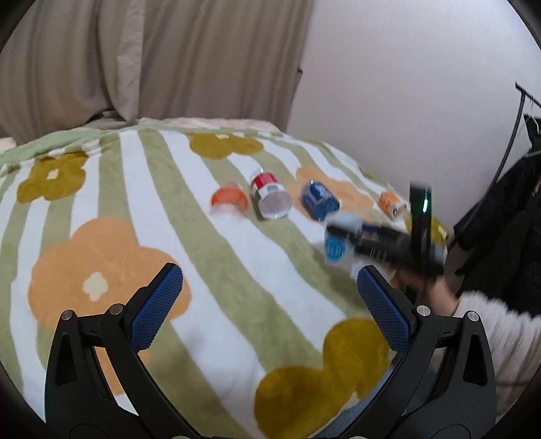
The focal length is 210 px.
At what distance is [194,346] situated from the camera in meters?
0.188

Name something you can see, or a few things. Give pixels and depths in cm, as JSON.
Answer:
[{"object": "cup", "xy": [336, 248], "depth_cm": 29.2}, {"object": "striped blanket", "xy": [210, 257], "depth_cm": 30.6}]

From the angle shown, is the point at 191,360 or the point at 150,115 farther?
the point at 150,115

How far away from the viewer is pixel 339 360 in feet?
0.672

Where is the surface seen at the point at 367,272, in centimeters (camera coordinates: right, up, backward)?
(5.1, -3.0, -9.8)

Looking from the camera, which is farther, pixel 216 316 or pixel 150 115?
pixel 150 115

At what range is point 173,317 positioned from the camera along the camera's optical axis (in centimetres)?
21.0

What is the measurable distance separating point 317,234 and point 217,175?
0.268 metres

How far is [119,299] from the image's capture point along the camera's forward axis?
20.1 cm

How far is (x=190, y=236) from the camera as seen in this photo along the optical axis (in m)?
0.330

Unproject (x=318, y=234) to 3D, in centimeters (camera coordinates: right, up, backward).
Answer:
(9.5, -4.1, -40.7)

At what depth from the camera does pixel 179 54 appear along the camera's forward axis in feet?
2.247

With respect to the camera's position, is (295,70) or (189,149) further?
(295,70)

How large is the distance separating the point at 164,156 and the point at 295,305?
473 millimetres

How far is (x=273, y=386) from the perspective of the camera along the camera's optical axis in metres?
0.170

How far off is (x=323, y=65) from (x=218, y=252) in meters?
1.165

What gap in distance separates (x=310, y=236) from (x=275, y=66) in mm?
1102

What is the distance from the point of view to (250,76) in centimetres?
97.1
